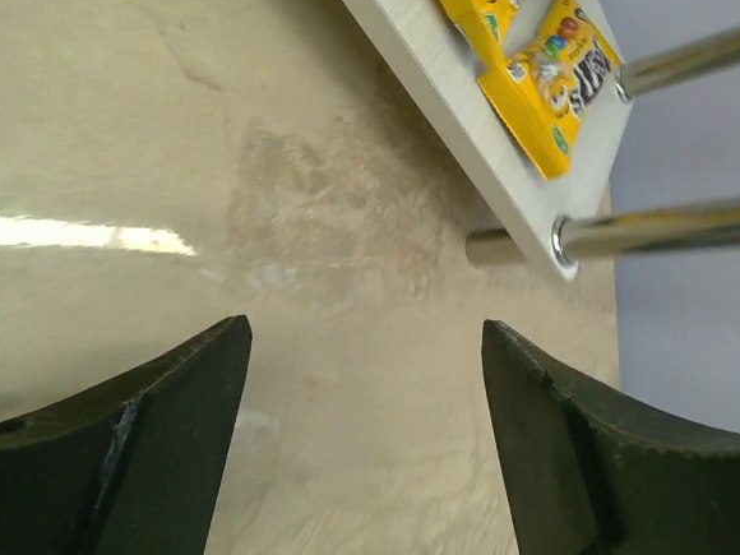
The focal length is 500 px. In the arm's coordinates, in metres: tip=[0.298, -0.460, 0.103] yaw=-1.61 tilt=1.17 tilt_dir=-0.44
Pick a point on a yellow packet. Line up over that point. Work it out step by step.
Yellow packet: pixel (544, 88)
Spot straight below the gripper: (226, 335)
Error right in the image: about 0.111 m
Error up in the image: about 0.119 m
Image right, in the arm's axes = (cos(yaw), sin(yaw)) = (cos(-1.61), sin(-1.61)) = (-0.039, -0.999)
Image up, in the arm's axes = (-sin(yaw), cos(yaw)) = (0.999, -0.039)
Move = error right * image right + error up * image up = 0.111 * (-0.039, -0.999) + 0.119 * (0.999, -0.039) = (0.115, -0.116) m
Target = tip + move = (0.298, -0.460) + (0.115, -0.116) = (0.413, -0.576) m
Length of the move = sqrt(0.115^2 + (-0.116)^2) = 0.163 m
Lined up to begin with (within 0.02 m)? 0.163 >= 0.02, so no
